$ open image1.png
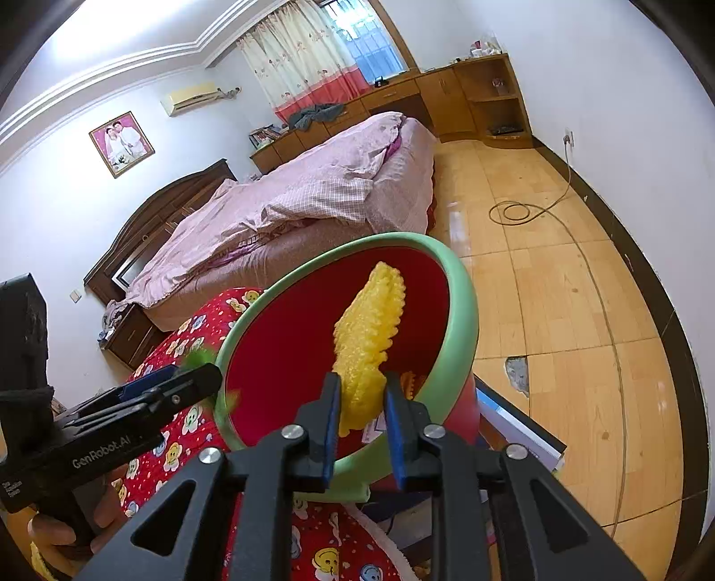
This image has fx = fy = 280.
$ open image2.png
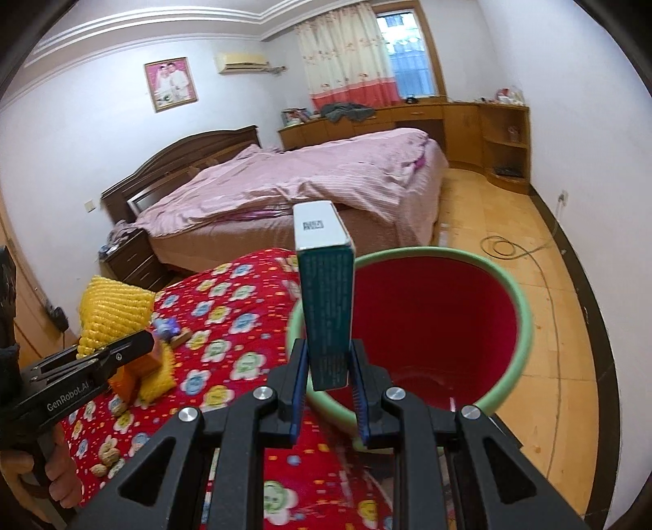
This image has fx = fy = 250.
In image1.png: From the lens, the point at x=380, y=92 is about 218.3 centimeters away.
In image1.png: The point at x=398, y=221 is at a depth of 80.6 centimeters.
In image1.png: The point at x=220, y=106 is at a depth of 256.3 centimeters.
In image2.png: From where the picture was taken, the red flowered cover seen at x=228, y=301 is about 36.0 centimeters away.
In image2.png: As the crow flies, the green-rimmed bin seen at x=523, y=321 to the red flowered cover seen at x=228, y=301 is 37.6 centimeters.
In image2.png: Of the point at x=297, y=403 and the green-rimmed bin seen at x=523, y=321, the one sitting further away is the green-rimmed bin seen at x=523, y=321.
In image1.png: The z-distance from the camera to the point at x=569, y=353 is 60.9 centimeters.
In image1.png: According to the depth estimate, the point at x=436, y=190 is 164.8 centimeters from the camera.
